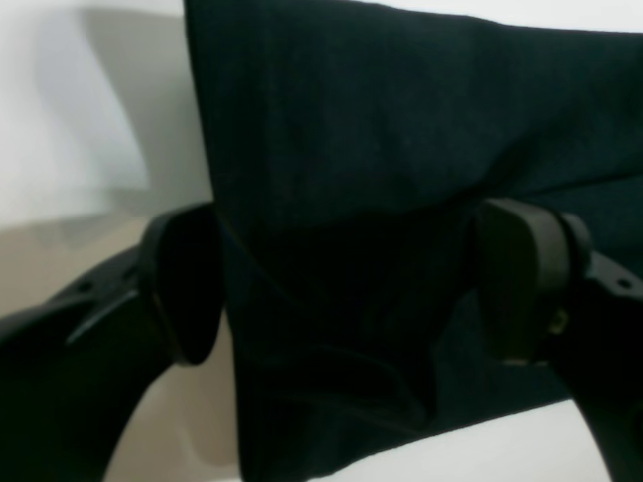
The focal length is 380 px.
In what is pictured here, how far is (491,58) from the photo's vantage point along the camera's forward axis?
0.399ft

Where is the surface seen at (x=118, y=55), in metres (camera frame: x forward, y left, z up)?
(0.124, 0.062, 0.057)

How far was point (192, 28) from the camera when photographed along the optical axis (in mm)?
102

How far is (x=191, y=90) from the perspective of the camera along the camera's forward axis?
12.7 centimetres

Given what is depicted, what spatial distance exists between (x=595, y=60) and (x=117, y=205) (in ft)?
0.56

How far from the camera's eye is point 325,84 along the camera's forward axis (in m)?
0.11

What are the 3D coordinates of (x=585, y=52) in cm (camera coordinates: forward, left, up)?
(12.7, -9.5, 6.8)

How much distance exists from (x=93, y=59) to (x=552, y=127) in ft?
0.49

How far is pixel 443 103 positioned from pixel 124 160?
0.329 feet

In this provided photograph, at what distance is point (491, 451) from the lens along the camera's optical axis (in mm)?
144

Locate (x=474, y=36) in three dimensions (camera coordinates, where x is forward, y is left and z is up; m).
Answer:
(0.121, -0.050, 0.067)

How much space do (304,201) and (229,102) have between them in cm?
3.2

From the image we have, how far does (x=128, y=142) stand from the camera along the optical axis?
12.4 cm

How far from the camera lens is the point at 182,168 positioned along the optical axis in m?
0.12

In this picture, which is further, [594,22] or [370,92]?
[594,22]

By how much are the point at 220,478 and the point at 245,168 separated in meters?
0.10

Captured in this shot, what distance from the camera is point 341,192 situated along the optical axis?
0.11 metres

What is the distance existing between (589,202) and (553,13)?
91 millimetres

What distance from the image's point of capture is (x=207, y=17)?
0.10 meters
